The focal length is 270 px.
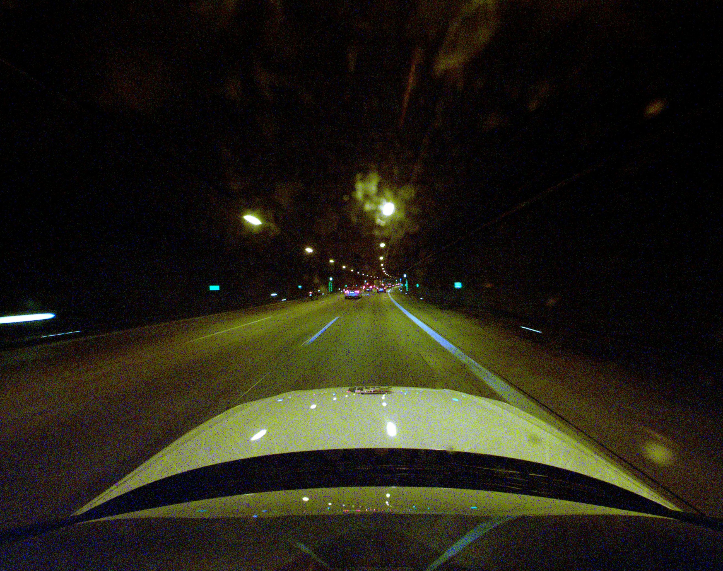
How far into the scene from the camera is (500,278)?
11730 mm

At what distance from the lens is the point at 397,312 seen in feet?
50.1

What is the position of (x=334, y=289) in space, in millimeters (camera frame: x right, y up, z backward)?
(-7268, -1271, -62083)

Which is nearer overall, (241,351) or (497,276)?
(241,351)

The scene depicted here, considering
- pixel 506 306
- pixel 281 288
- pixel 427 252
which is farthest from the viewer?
pixel 281 288

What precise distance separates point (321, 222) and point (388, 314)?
6190mm

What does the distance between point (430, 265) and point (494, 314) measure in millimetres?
14923

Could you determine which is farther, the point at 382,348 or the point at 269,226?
the point at 269,226

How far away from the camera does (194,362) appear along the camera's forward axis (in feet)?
18.0

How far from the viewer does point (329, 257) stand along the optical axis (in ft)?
102

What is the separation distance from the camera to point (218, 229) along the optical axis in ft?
49.6

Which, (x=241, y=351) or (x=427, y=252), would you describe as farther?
(x=427, y=252)

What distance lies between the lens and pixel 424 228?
59.2 ft

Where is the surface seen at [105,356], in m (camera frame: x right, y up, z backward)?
(-5.83, -1.59, -6.04)

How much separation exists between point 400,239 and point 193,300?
14256 mm

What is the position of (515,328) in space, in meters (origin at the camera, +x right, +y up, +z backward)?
(4.81, -1.43, -8.74)

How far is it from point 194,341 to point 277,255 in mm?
20518

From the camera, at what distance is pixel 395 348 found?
650cm

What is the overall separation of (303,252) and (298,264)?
1002 cm

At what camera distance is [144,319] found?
12.2 m

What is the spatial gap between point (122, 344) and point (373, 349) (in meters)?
6.74

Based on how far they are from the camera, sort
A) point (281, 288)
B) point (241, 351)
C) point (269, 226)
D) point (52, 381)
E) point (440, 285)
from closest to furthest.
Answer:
point (52, 381) < point (241, 351) < point (269, 226) < point (440, 285) < point (281, 288)

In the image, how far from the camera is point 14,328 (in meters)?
7.94
